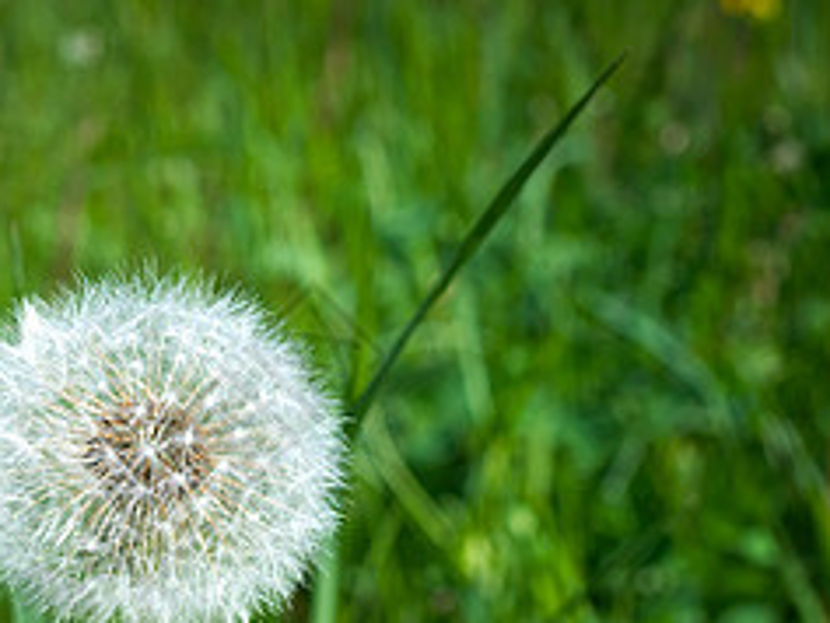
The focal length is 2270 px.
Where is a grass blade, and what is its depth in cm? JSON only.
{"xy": [474, 243], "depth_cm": 28.2}
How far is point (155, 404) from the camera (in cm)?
29.9
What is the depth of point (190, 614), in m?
0.282
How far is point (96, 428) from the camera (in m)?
0.296
